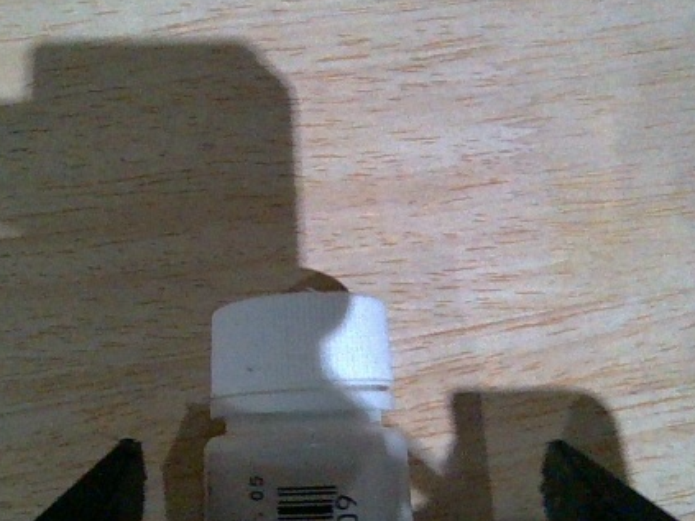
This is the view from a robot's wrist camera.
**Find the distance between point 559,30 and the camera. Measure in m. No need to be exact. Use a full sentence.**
From where the picture was taken, point 559,30 is about 0.14 m away.

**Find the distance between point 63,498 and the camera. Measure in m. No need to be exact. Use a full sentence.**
From where the picture was taken, point 63,498 is about 0.08 m away.

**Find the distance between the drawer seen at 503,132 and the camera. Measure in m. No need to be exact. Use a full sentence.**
From where the picture was taken, the drawer seen at 503,132 is about 0.13 m away.

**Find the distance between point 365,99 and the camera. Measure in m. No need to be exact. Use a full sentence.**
From where the picture was taken, point 365,99 is about 0.13 m away.

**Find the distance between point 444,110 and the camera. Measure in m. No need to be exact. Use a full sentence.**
From where the picture was taken, point 444,110 is about 0.13 m away.

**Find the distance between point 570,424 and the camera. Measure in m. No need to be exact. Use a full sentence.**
From where the picture was taken, point 570,424 is about 0.12 m away.

